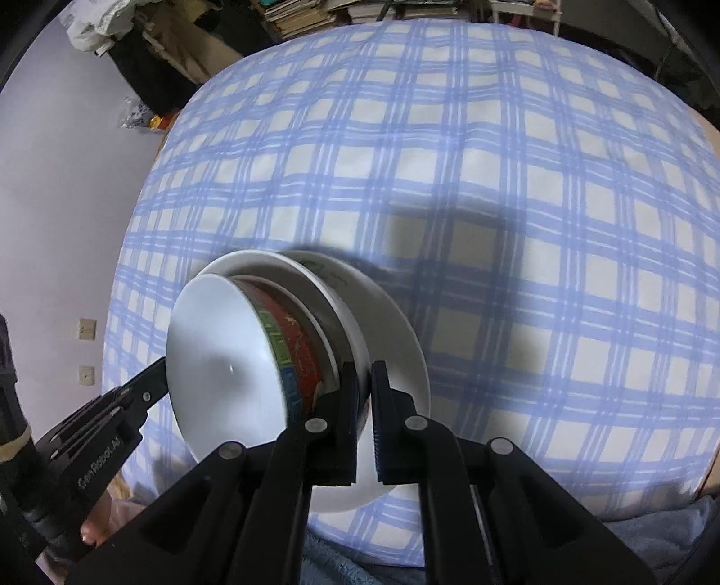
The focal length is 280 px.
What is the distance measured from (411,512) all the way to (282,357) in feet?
0.540

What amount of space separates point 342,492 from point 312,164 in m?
0.252

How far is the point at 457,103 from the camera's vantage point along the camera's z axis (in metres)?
0.182

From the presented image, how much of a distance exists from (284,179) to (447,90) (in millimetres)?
170

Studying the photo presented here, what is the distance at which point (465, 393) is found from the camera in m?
0.162

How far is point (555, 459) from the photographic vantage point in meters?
0.131

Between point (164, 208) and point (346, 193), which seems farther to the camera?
point (164, 208)

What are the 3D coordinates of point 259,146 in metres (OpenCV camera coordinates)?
(-0.103, -0.158, 0.244)

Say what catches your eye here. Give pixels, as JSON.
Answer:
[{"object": "wall", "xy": [67, 202]}]

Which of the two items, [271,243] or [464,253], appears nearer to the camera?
[464,253]

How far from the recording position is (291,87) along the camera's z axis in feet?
0.815

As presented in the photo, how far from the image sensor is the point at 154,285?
279 mm

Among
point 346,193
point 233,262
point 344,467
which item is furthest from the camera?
point 346,193

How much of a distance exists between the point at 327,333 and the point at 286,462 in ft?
0.219

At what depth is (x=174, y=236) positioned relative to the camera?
272 millimetres

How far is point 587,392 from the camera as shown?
13.0 cm

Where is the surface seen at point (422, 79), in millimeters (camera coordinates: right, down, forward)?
(61, -209, 199)

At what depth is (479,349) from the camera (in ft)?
0.533
